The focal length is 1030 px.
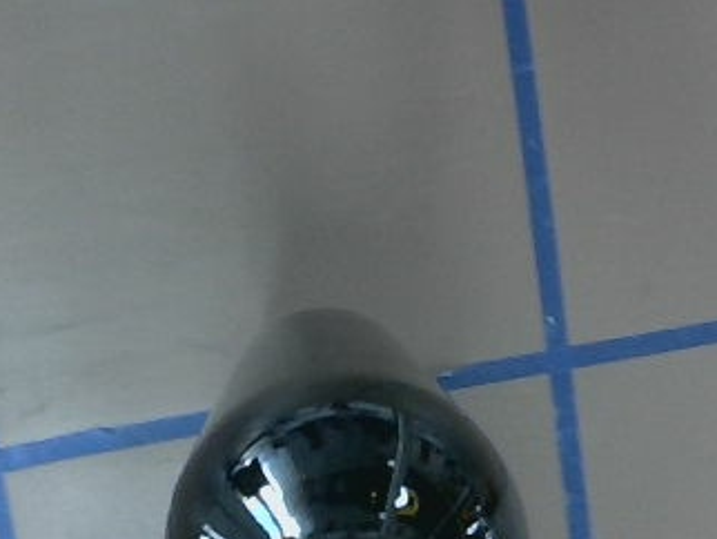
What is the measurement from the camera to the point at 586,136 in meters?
0.437

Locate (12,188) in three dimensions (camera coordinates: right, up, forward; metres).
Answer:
(-0.138, 0.033, 0.406)

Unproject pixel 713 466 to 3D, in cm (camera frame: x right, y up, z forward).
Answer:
(15.3, -8.5, 45.2)

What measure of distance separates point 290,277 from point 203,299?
1.45 inches

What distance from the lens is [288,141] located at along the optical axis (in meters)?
0.420

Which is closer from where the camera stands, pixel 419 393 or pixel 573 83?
pixel 419 393

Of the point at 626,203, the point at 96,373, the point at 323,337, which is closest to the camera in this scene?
the point at 323,337

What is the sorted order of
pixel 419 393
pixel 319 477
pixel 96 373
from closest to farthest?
pixel 319 477 → pixel 419 393 → pixel 96 373

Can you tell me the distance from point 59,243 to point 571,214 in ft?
0.692

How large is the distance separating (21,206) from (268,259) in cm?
10.1

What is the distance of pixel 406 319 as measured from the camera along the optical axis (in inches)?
16.93

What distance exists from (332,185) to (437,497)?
24.5 cm

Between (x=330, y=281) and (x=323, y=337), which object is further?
(x=330, y=281)

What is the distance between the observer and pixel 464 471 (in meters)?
0.199

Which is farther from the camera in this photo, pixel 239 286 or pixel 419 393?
pixel 239 286

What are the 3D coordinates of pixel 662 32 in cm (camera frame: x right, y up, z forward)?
(12.4, 9.7, 43.9)

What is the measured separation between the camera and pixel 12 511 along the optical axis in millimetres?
412

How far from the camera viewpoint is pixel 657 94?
1.444 feet

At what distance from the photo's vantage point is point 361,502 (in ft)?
0.606

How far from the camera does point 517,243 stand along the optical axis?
0.435 m

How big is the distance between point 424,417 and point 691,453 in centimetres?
28.4

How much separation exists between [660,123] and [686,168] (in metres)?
0.022

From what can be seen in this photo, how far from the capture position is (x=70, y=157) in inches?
16.07
